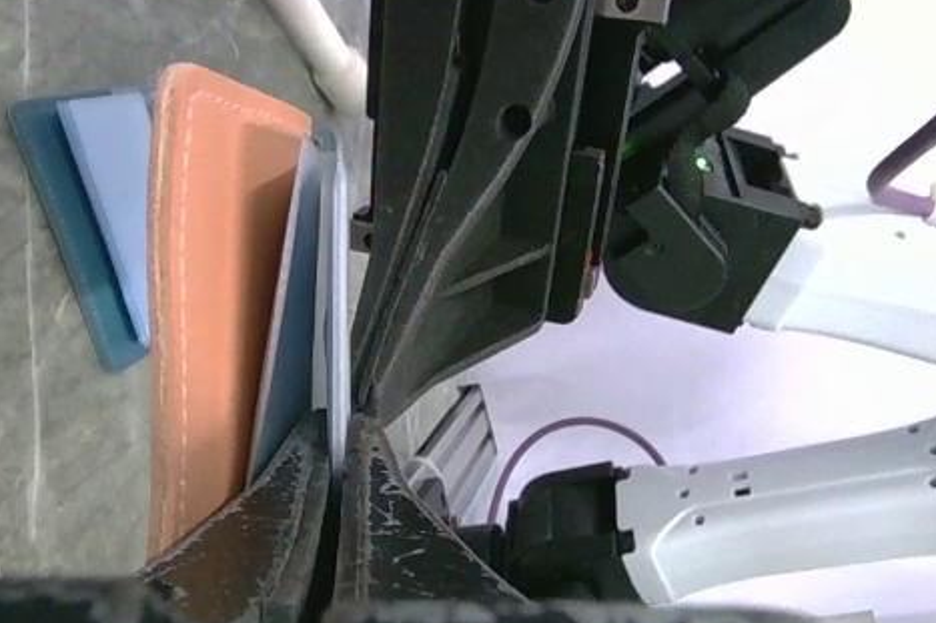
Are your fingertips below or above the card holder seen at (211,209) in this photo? below
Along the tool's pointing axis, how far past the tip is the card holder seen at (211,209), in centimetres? roughly 1.2 centimetres
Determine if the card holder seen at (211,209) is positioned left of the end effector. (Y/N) Y
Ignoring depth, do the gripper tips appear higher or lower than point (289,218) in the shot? lower
